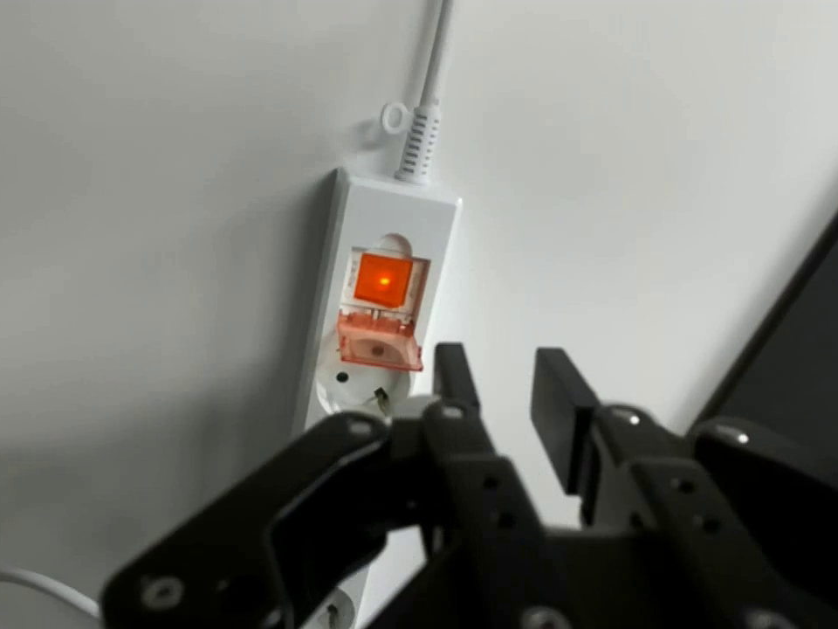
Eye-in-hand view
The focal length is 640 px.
### Ignore everything else; how wide is the orange-red switch @ (382, 272), in millimetres?
21

